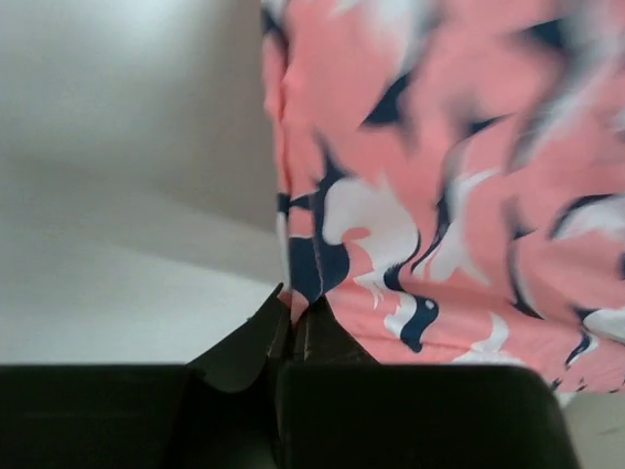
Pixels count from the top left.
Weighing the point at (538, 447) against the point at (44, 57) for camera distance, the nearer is the point at (538, 447).
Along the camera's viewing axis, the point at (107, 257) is 233 millimetres out.
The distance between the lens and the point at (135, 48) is 189 millimetres.
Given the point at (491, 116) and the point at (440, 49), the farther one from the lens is the point at (491, 116).
